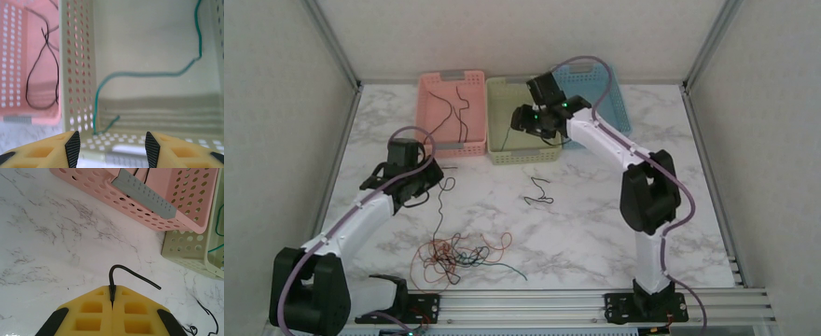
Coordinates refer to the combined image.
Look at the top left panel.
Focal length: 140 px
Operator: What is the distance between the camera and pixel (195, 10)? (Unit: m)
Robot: 0.198 metres
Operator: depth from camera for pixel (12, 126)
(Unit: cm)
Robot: 38.1 centimetres
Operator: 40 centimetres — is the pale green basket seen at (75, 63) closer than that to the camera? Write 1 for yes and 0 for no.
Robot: 1
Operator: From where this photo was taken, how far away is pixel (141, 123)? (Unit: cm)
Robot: 22.5 centimetres
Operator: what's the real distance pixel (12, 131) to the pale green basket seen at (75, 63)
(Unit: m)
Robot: 0.314 metres
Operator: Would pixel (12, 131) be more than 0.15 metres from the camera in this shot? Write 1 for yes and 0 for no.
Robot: 1
